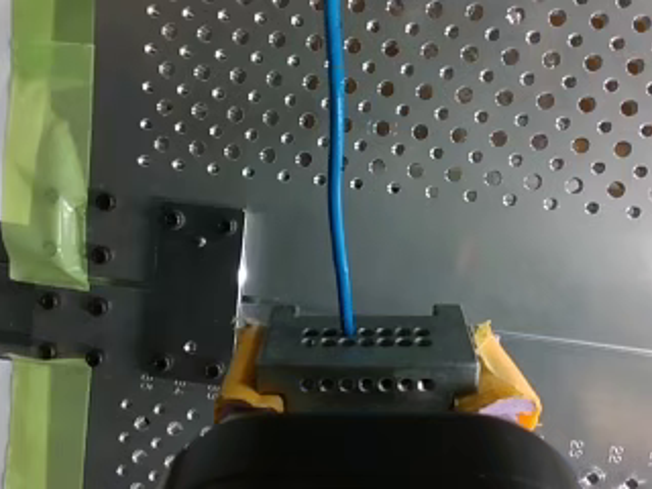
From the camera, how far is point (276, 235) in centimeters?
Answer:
33.6
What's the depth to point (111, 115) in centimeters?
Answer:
34.9
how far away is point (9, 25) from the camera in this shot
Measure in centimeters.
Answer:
35.6
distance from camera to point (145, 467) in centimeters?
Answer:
36.1
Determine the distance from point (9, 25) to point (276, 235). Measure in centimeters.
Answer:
19.1
